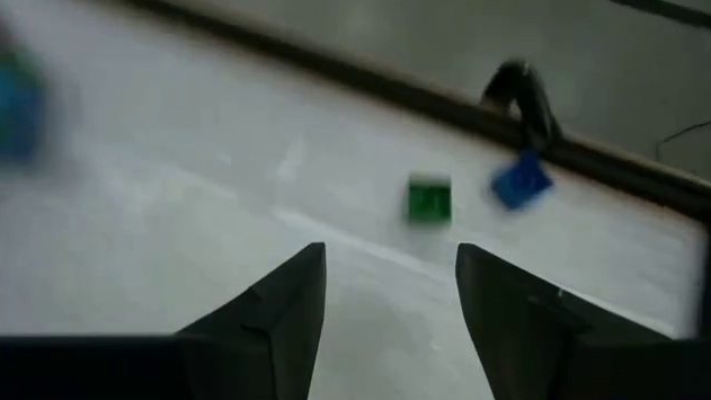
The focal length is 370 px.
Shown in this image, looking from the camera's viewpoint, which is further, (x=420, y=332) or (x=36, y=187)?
(x=36, y=187)

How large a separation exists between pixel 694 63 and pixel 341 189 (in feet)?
4.91

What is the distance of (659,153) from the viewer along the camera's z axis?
1066mm

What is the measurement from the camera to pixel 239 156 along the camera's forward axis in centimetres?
30.1

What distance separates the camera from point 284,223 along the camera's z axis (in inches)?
11.26

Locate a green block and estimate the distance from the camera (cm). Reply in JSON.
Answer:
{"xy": [428, 200], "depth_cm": 27.7}

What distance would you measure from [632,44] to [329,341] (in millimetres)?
1473

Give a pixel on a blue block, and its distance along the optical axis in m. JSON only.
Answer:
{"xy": [518, 181], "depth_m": 0.271}

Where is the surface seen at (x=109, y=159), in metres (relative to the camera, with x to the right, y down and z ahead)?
(-0.201, -0.033, 0.299)

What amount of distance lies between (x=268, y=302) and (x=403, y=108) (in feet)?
0.89

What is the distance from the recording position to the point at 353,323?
266mm

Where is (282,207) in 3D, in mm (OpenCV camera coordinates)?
(-58, 6, 289)

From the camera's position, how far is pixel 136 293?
10.65 inches

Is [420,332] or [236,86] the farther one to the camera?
[236,86]

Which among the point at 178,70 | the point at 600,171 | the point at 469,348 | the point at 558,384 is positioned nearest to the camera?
the point at 558,384

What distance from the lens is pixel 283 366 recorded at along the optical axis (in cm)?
6.7

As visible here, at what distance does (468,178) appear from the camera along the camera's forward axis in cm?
29.8

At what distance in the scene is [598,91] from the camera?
114.3 cm

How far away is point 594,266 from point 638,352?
0.911 ft
